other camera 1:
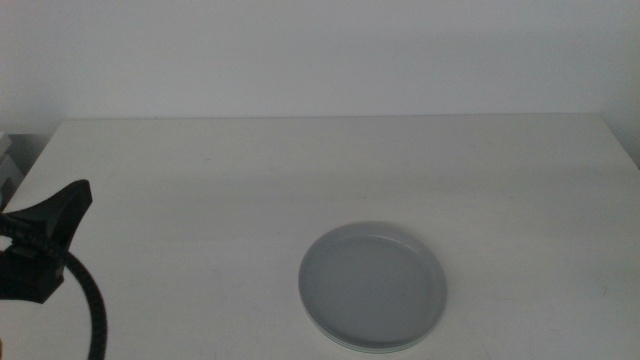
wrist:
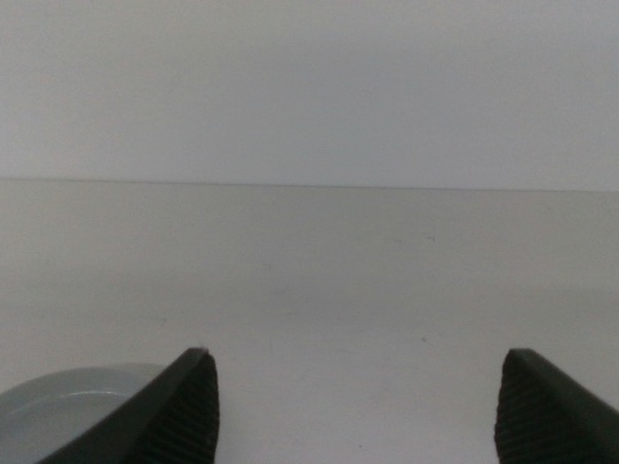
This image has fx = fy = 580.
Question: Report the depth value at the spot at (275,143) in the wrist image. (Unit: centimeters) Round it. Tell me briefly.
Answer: 63 cm, roughly.

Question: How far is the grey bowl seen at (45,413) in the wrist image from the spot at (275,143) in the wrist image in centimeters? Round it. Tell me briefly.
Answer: They're about 34 cm apart.

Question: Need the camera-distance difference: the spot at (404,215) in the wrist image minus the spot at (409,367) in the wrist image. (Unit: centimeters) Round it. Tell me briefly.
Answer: Around 16 cm deeper.

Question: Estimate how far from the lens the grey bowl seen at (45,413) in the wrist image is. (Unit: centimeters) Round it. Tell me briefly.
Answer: Close to 44 cm.

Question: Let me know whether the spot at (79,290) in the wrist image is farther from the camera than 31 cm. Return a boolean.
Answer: True

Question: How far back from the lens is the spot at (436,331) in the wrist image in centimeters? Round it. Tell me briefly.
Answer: 47 cm or so.

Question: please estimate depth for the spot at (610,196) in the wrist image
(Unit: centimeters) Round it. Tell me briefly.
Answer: 60 cm from the camera.

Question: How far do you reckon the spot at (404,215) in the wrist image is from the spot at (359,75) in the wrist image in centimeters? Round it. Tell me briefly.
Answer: ~15 cm

